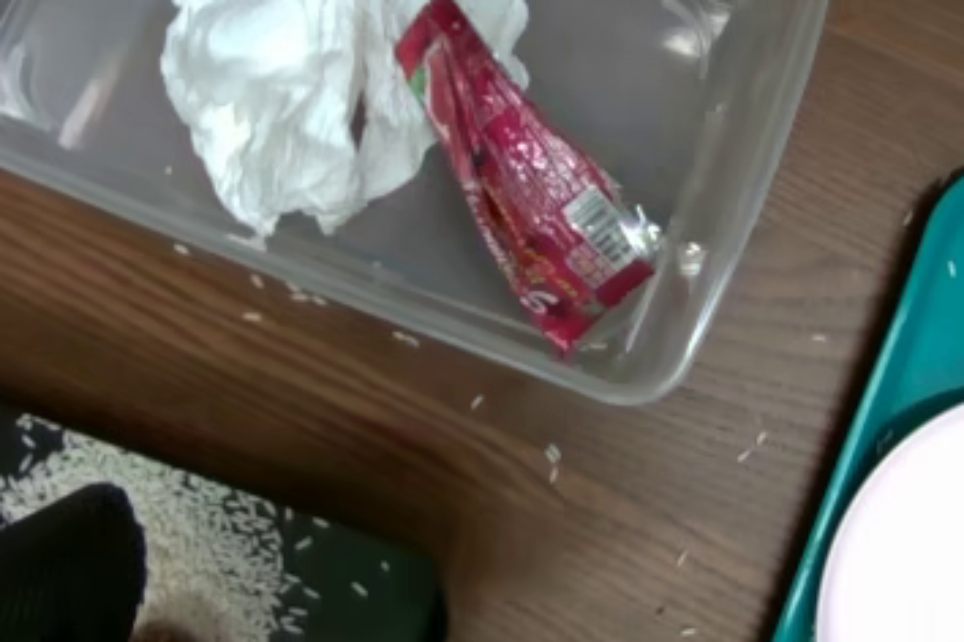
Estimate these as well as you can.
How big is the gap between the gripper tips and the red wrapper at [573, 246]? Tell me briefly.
250 mm from the fingertips.

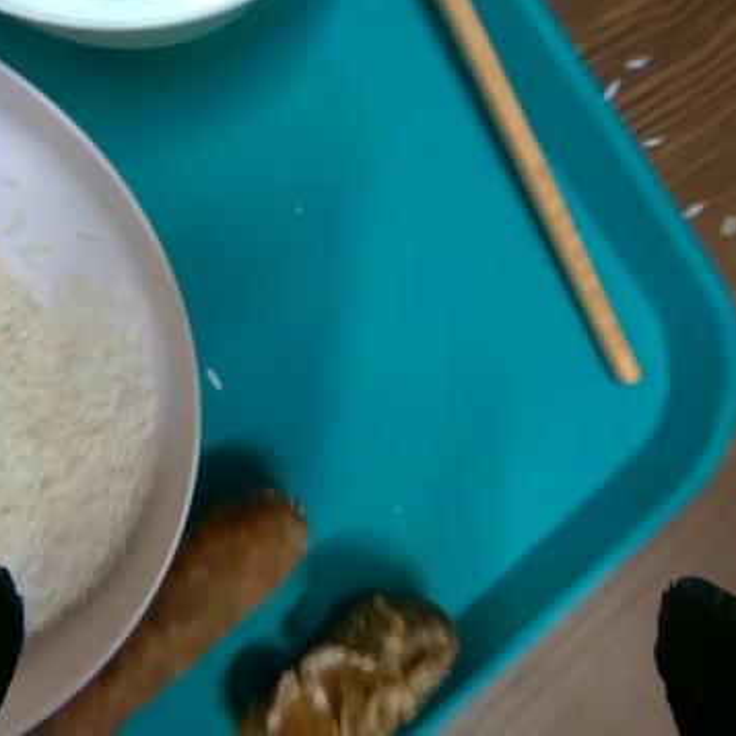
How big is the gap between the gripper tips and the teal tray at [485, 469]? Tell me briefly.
121 mm from the fingertips.

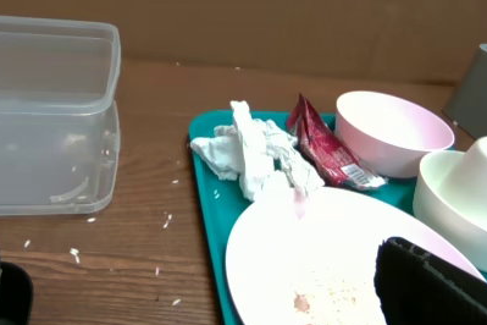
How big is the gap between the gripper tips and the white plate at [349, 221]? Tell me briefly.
269 mm from the fingertips.

